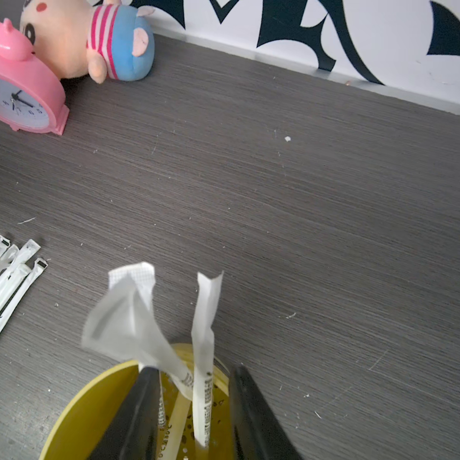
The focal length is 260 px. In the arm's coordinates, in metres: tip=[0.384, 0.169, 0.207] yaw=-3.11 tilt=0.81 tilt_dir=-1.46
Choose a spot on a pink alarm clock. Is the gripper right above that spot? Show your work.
Pink alarm clock: pixel (11, 95)
Where the gripper would land: (214, 348)
Error right in the image ≈ -0.239 m
Error up in the image ≈ 0.264 m
Image right, in the arm's axes = (cos(yaw), sin(yaw)) = (cos(-3.11), sin(-3.11)) = (-1.000, -0.032)
Image up, in the arm's axes = (-sin(yaw), cos(yaw)) = (0.032, -1.000)
Move = error right × image right + error up × image up = -0.239 × (-1.000, -0.032) + 0.264 × (0.032, -1.000) = (0.247, -0.256) m
Goal = tip + move = (0.384, 0.169) + (0.247, -0.256) = (0.631, -0.087) m
Distance to move = √(0.247² + (-0.256)²) = 0.356 m
Lined up (within 0.02 m)? 0.356 ≥ 0.02, so no
